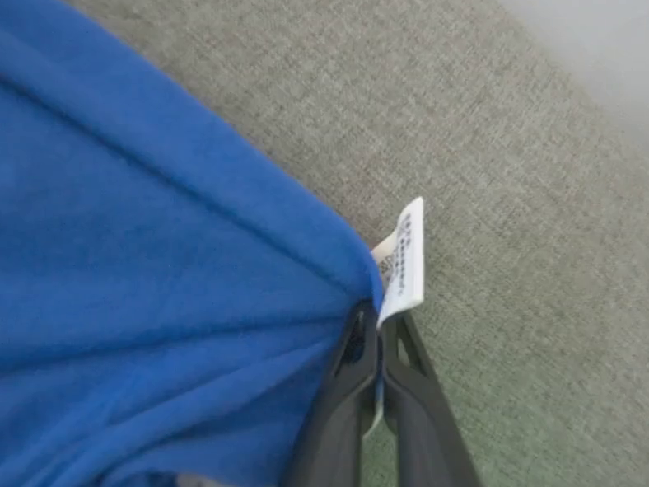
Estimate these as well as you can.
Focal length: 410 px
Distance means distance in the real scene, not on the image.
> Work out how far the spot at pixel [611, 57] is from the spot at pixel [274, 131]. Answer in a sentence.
Measured point to point, the spot at pixel [611, 57] and the spot at pixel [274, 131] are 181 mm apart.
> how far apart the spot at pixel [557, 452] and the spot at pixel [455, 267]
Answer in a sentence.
Measured point to point, the spot at pixel [557, 452] and the spot at pixel [455, 267] are 69 mm apart.
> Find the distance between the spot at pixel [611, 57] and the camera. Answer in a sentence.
Seen from the camera, the spot at pixel [611, 57] lies at a depth of 187 mm.
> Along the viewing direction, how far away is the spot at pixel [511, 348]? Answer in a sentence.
The camera depth at the spot at pixel [511, 348] is 121 mm.
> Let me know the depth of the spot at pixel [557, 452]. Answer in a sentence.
The camera is separated from the spot at pixel [557, 452] by 118 mm.
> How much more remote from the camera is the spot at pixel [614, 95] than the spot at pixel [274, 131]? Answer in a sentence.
From the camera, the spot at pixel [614, 95] is more distant than the spot at pixel [274, 131] by 77 mm.
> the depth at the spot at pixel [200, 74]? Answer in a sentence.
The spot at pixel [200, 74] has a depth from the camera of 123 mm.
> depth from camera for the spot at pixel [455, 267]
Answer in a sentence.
The distance from the camera to the spot at pixel [455, 267] is 122 mm.
